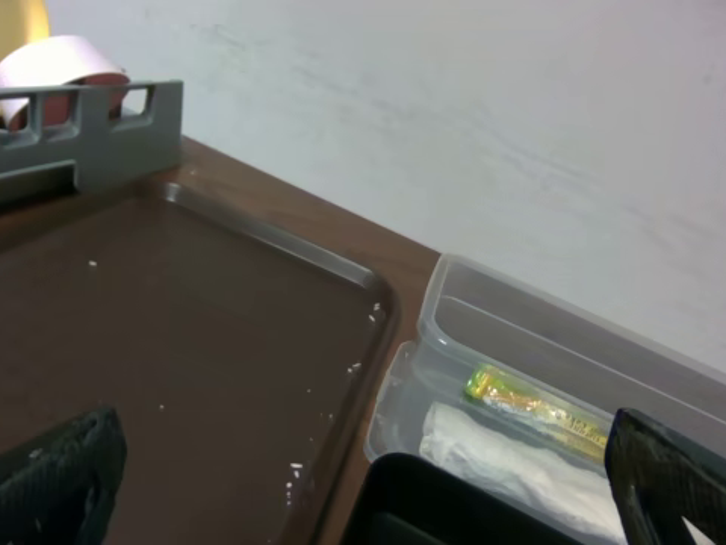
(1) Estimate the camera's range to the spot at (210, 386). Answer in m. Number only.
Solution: 0.313
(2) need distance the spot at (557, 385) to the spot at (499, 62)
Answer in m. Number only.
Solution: 0.342
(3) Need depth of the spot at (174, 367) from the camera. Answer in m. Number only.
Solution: 0.317
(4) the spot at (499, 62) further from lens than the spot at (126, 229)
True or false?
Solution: True.
